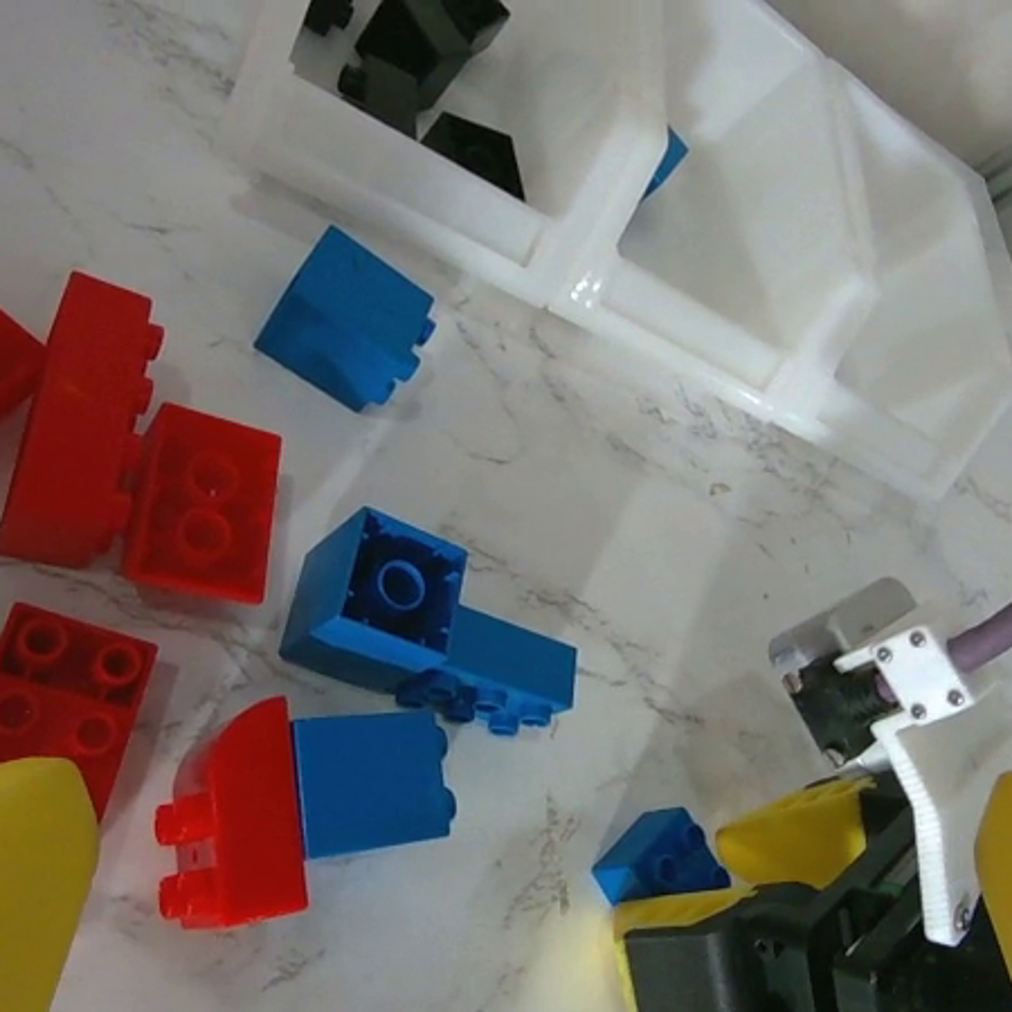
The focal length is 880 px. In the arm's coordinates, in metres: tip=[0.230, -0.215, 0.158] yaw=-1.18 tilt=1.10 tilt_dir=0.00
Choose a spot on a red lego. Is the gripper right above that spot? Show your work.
Red lego: pixel (61, 687)
Spot straight below the gripper: (167, 878)
Gap right in the picture ~ -0.030 m
Gap up in the picture ~ 0.037 m
Picture right, in the arm's axes = (cos(yaw), sin(yaw)) = (cos(-1.18), sin(-1.18)) = (0.381, -0.925)
Picture up, in the arm's axes = (-sin(yaw), cos(yaw)) = (0.925, 0.381)
Move = gap right * picture right + gap up * picture up = -0.030 * (0.381, -0.925) + 0.037 * (0.925, 0.381) = (0.023, 0.042) m
Goal = tip + move = (0.230, -0.215) + (0.023, 0.042) = (0.253, -0.173) m
Length of the move = sqrt(0.023**2 + 0.042**2) = 0.048 m
Lined up (within 0.02 m)? 0.048 >= 0.02, so no
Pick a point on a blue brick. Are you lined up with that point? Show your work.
Blue brick: pixel (372, 770)
Spot straight below the gripper: (167, 878)
Gap right in the picture ~ 0.038 m
Gap up in the picture ~ 0.027 m
Picture right, in the arm's axes = (cos(yaw), sin(yaw)) = (cos(-1.18), sin(-1.18)) = (0.381, -0.925)
Picture up, in the arm's axes = (-sin(yaw), cos(yaw)) = (0.925, 0.381)
Move = gap right * picture right + gap up * picture up = 0.038 * (0.381, -0.925) + 0.027 * (0.925, 0.381) = (0.039, -0.025) m
Goal = tip + move = (0.230, -0.215) + (0.039, -0.025) = (0.269, -0.240) m
Length of the move = sqrt(0.039**2 + (-0.025)**2) = 0.046 m
Lined up (within 0.02 m)? 0.046 >= 0.02, so no
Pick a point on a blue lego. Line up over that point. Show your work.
Blue lego: pixel (345, 327)
Spot straight below the gripper: (167, 878)
Gap right in the picture ~ 0.016 m
Gap up in the picture ~ 0.149 m
Picture right, in the arm's axes = (cos(yaw), sin(yaw)) = (cos(-1.18), sin(-1.18)) = (0.381, -0.925)
Picture up, in the arm's axes = (-sin(yaw), cos(yaw)) = (0.925, 0.381)
Move = gap right * picture right + gap up * picture up = 0.016 * (0.381, -0.925) + 0.149 * (0.925, 0.381) = (0.144, 0.042) m
Goal = tip + move = (0.230, -0.215) + (0.144, 0.042) = (0.374, -0.173) m
Length of the move = sqrt(0.144**2 + 0.042**2) = 0.150 m
Lined up to begin with (within 0.02 m)? 0.150 >= 0.02, so no
